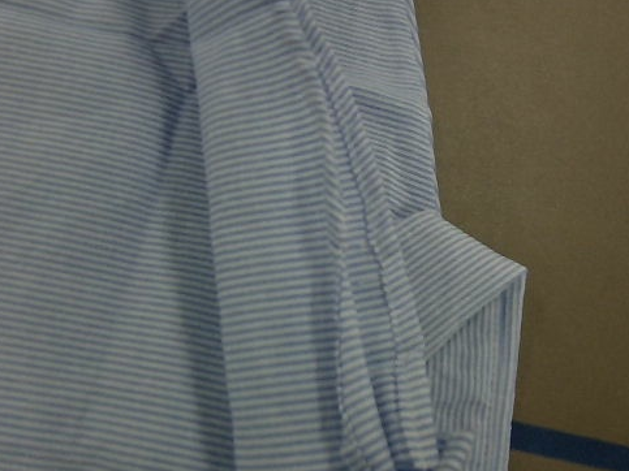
the point at [418, 443] or the point at [360, 160] nearer to camera
Return JSON.
Answer:
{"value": "point at [418, 443]"}
Depth of the point at [580, 38] from the viewer (cm)? Return JSON.
Answer:
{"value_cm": 25.9}
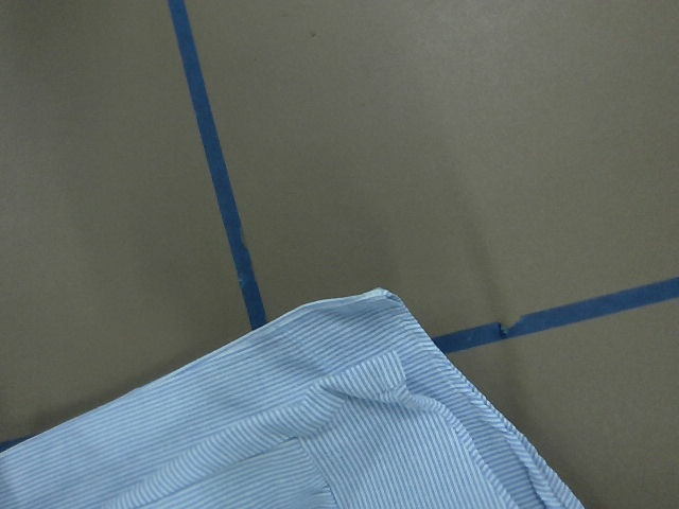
Depth of the point at [90, 319] from the viewer (cm)? Return JSON.
Answer:
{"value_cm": 28.8}
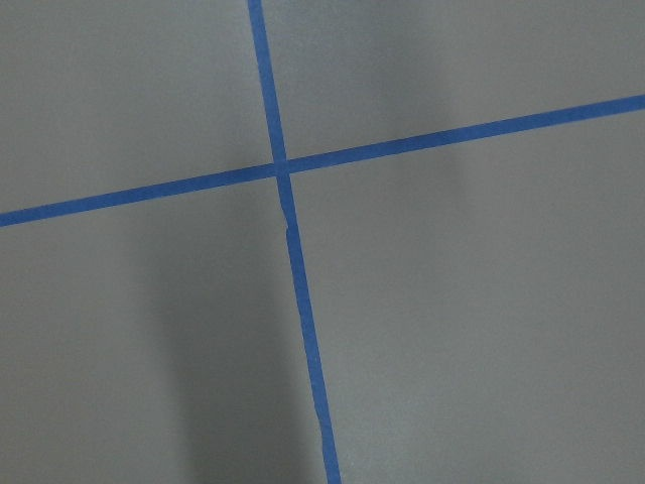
Depth of the point at [344, 464] from the viewer (cm)? Return JSON.
Answer:
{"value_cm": 33.8}
